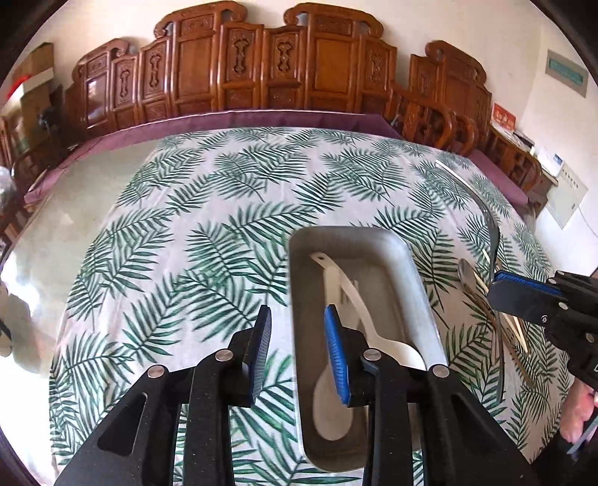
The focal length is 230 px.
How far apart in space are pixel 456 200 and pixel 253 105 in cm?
102.8

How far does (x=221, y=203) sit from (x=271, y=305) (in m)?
0.176

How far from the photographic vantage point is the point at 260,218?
0.991 feet

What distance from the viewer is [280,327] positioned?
0.692 feet

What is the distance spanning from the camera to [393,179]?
1.317ft

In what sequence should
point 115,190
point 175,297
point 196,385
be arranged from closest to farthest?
point 196,385 → point 175,297 → point 115,190

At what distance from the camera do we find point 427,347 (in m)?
0.165

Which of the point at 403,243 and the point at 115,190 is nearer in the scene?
the point at 403,243

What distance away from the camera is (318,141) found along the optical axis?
478 mm

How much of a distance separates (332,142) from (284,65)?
2.581ft

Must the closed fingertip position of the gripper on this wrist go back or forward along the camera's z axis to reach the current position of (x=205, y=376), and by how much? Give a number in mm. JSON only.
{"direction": "back", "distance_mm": 64}

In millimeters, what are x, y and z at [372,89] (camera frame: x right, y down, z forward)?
(392, -871, 942)

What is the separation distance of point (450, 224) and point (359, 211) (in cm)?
17.4

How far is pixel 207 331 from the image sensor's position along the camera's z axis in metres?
0.201

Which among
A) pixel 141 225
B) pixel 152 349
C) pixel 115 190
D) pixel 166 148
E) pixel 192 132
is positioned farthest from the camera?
pixel 192 132

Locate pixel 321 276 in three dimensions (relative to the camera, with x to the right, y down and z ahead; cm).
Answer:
(2.5, 2.4, 24.8)

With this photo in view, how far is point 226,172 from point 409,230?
31.3cm

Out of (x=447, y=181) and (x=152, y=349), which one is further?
(x=447, y=181)

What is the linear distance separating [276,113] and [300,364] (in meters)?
1.038

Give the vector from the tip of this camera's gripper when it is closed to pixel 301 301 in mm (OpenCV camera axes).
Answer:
(3, 12, 98)

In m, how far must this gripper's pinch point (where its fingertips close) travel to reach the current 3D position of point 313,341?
0.088

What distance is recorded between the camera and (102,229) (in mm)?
269

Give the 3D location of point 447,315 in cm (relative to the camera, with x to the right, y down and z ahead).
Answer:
(17.9, 7.3, 22.8)

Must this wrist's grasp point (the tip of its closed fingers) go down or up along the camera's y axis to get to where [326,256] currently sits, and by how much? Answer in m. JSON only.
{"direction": "up", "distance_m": 0.033}

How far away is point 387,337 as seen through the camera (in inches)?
8.21

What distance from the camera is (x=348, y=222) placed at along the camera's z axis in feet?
1.018

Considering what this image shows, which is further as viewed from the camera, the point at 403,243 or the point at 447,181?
the point at 447,181
